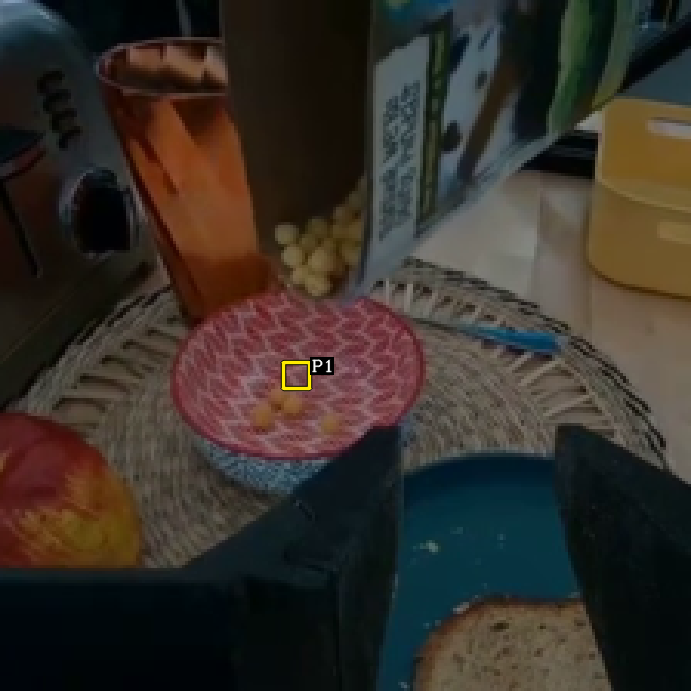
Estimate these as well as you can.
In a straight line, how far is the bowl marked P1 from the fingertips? roughly 0.241 m
